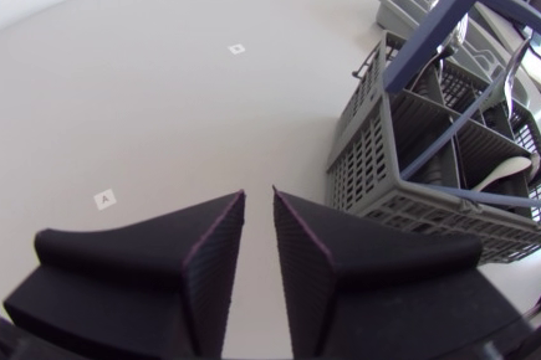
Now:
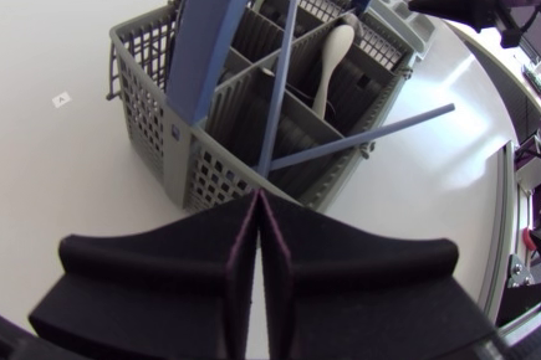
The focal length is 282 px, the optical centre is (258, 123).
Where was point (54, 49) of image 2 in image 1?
[98, 119]
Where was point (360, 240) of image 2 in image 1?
on the gripper
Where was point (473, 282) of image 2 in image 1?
out of view
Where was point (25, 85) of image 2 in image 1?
[63, 166]
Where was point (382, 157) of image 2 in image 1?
hidden
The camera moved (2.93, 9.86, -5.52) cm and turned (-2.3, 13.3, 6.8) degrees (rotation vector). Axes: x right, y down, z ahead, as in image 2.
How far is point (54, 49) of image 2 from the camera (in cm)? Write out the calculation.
Match in image 1: (98, 119)
Lens distortion: too large to triangulate
Depth ≈ 26.5 cm
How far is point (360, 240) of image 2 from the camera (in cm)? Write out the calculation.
Match in image 1: it moves with the camera, so can't triangulate
Depth ≈ 5.3 cm
